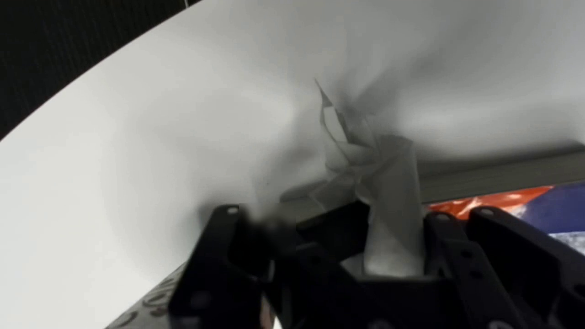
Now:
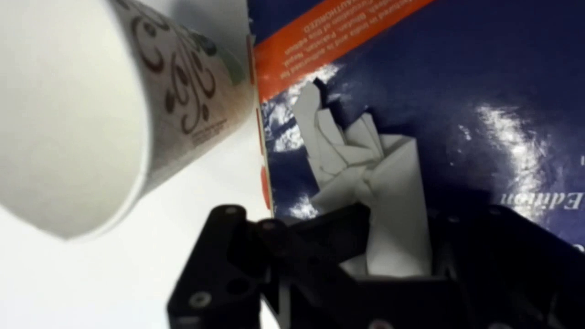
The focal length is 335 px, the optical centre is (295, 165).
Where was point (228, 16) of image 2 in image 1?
hidden
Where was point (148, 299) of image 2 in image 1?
out of view
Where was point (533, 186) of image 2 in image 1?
out of view
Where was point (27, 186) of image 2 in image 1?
out of view
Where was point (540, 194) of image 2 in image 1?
out of view
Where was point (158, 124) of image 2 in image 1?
out of view
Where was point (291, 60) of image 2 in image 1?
hidden
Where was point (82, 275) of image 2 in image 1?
out of view
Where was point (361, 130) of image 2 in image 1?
moved
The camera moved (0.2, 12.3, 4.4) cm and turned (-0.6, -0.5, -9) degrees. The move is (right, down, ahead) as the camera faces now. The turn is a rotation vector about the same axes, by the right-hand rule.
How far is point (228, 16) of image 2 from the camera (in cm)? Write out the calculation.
In image 1: hidden, so can't triangulate
Depth ≈ 19.8 cm
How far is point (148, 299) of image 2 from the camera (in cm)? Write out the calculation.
In image 1: out of view, so can't triangulate
Depth ≈ 26.8 cm
